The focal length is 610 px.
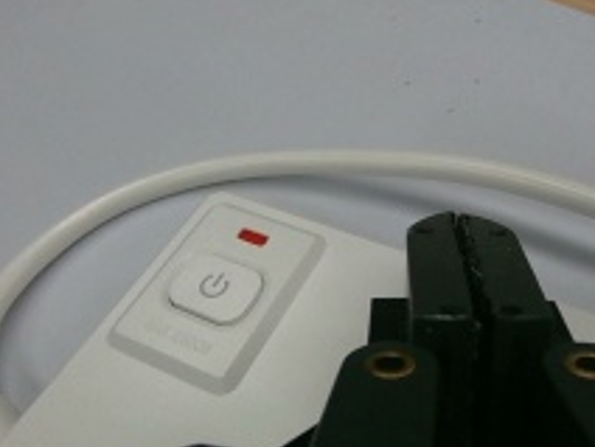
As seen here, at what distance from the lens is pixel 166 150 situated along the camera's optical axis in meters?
0.196

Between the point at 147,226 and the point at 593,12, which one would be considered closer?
the point at 147,226

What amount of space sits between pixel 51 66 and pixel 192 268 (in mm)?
143

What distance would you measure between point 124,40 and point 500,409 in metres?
0.213

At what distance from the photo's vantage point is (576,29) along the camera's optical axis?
0.665 ft

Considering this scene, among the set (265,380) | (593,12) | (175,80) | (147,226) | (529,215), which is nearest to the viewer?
(265,380)

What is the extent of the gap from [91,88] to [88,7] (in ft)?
0.182

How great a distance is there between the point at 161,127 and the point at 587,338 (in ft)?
0.483

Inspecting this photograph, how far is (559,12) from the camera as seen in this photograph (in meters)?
0.211

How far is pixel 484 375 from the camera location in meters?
0.067

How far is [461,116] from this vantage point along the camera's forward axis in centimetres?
18.4

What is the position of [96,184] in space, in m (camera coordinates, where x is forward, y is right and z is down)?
(0.191, -0.057, -0.011)

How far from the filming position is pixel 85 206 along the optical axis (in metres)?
0.176

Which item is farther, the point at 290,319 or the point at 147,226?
the point at 147,226

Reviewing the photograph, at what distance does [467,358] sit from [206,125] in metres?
0.149

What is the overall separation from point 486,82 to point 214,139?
89mm

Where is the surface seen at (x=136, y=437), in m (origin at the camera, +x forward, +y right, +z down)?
(0.110, -0.027, 0.036)

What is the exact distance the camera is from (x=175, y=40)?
0.771 feet

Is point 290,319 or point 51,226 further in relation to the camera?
point 51,226

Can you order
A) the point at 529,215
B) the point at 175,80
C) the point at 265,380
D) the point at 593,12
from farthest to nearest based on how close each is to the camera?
the point at 593,12 → the point at 175,80 → the point at 529,215 → the point at 265,380

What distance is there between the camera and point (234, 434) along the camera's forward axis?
10.6 centimetres

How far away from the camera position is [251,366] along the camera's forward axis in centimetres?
11.4

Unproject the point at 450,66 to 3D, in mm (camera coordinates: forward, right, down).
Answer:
(201, 52, -53)
